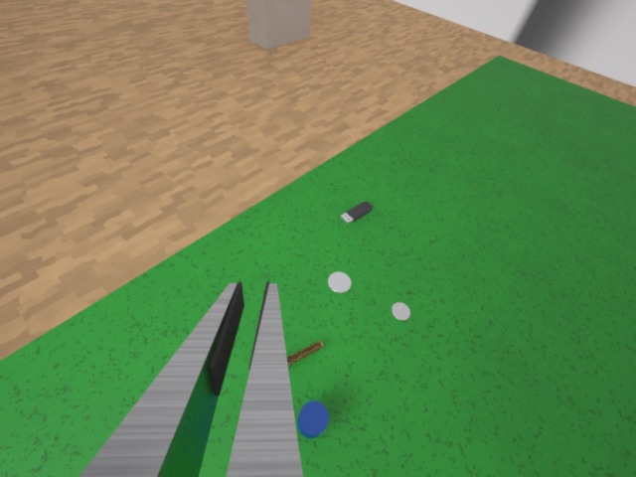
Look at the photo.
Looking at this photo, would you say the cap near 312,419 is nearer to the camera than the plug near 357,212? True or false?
True.
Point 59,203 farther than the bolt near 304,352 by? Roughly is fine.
45 inches.
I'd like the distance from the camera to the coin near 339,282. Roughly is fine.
13 inches.
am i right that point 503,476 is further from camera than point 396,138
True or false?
False.
